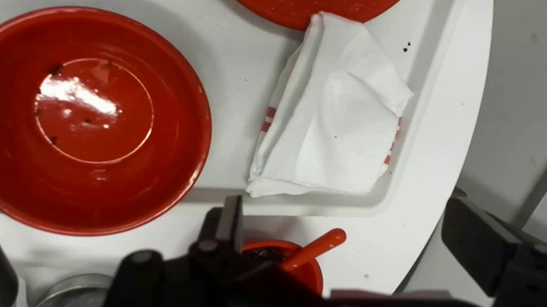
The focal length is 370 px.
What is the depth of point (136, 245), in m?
0.359
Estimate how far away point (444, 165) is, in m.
0.485
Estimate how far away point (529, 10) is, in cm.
103.5
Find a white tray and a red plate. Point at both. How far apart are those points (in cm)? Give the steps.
White tray: at (237, 48), depth ≈ 32.2 cm
Red plate: at (81, 121), depth ≈ 29.9 cm
Gap across the image ≈ 14.2 cm
Depth gap = 32.2 − 29.9 = 2.3 cm
Distance = √(gap across the image² + depth gap²) = √(14.2² + 2.3²) = 14.4 cm
